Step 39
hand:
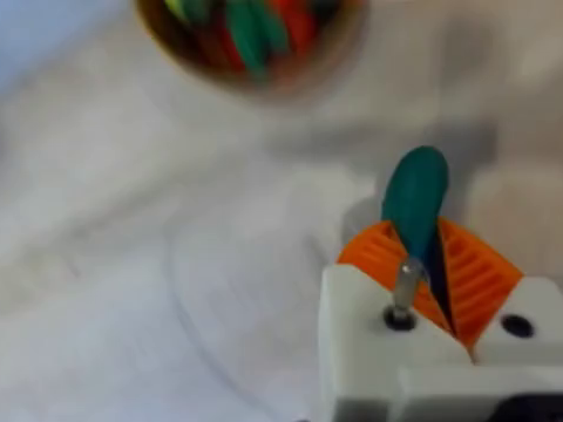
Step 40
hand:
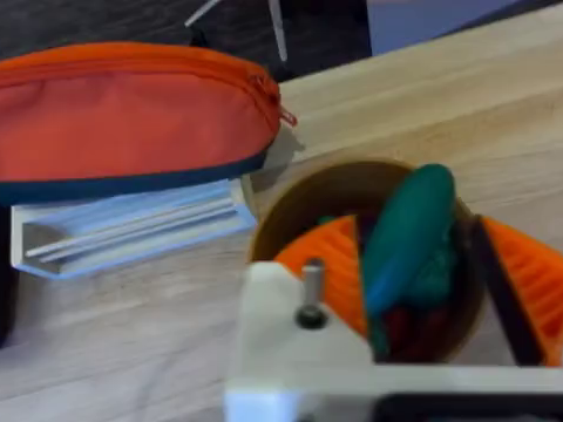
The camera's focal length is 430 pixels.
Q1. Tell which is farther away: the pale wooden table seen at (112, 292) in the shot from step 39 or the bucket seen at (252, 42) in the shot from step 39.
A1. The pale wooden table, it's more distant.

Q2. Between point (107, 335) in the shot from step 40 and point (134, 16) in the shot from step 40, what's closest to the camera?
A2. point (107, 335) in the shot from step 40

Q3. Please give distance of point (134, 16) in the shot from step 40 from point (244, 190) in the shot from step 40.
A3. Around 1392 mm.

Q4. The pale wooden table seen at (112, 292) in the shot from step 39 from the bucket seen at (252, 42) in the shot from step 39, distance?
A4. They're about 252 mm apart.

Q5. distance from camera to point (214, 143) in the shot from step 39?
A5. That's 355 mm.

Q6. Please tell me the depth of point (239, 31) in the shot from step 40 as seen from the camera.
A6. That's 1426 mm.

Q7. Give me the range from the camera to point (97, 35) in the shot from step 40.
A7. Depth: 1482 mm.

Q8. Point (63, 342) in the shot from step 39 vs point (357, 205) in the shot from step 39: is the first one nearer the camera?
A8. No.

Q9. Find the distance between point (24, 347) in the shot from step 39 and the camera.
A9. Roughly 400 mm.

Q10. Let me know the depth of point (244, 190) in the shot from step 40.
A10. The depth is 338 mm.

